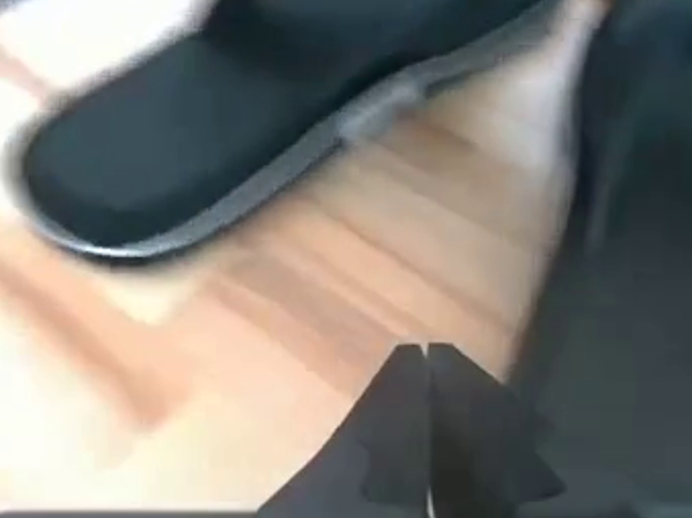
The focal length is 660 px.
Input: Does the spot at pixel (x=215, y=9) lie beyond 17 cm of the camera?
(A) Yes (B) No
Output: A
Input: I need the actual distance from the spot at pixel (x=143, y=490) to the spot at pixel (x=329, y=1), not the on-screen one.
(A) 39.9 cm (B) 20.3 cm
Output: B
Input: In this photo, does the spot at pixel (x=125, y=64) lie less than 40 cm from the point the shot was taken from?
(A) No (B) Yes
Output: B
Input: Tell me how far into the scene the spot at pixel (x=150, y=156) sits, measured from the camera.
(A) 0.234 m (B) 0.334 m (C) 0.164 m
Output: A
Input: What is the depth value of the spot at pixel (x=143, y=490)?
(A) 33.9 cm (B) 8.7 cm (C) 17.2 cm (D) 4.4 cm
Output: C
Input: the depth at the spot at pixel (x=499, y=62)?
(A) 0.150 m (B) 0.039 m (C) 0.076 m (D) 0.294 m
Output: D
